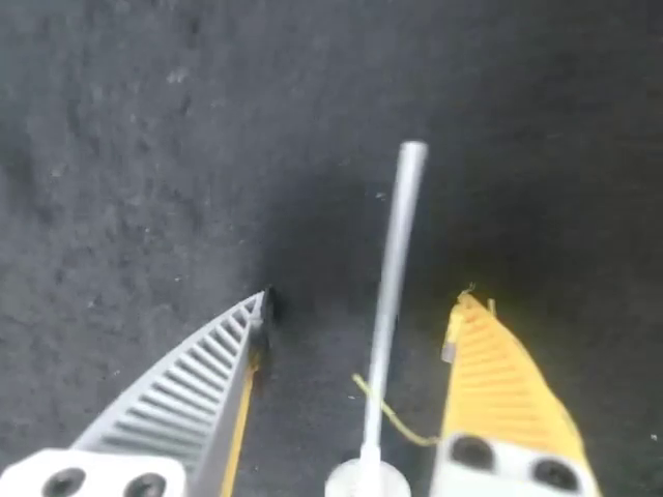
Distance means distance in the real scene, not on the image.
<question>Measure point x=67, y=194 to point x=551, y=328, straight line. No need to be exact. Don't use digits.</question>
<answer>Fourteen centimetres.</answer>
<question>Depth reading at point x=99, y=366? No need to be exact. Don't use digits.</question>
<answer>Fifteen centimetres.</answer>
<question>Give me the range from the camera to point x=558, y=222. No need to be exact. Don't use digits.</question>
<answer>Thirteen centimetres.</answer>
